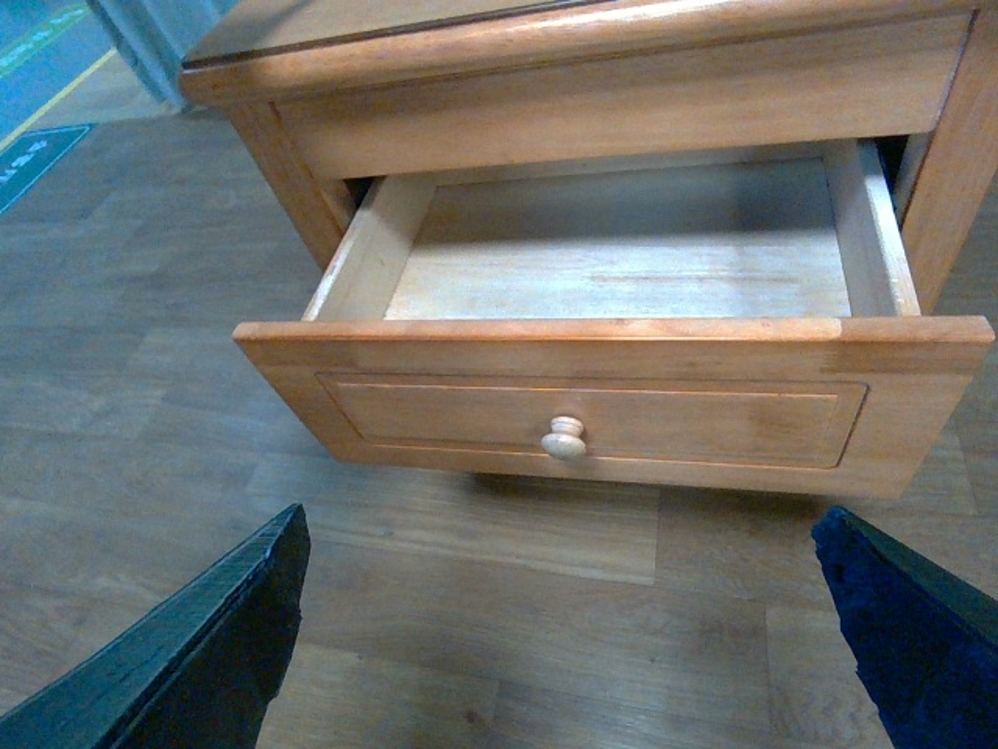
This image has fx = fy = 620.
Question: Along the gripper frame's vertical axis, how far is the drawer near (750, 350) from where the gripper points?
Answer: down by 0.058 metres

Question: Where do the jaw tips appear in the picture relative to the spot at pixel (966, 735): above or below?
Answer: above

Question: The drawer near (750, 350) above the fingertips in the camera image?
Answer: yes

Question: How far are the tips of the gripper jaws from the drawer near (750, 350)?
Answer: 0.211 metres

